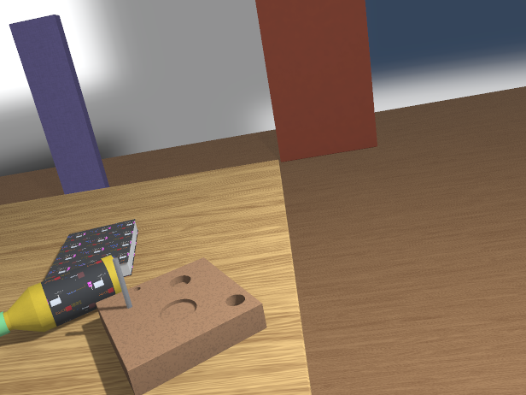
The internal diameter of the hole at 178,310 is 5 cm.
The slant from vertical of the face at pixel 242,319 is 1 degree.
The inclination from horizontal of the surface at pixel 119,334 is 0 degrees.
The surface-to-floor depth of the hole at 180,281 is 1 cm.
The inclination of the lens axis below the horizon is 20 degrees.
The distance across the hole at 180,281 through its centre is 3 cm.
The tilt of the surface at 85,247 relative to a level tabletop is 0 degrees.
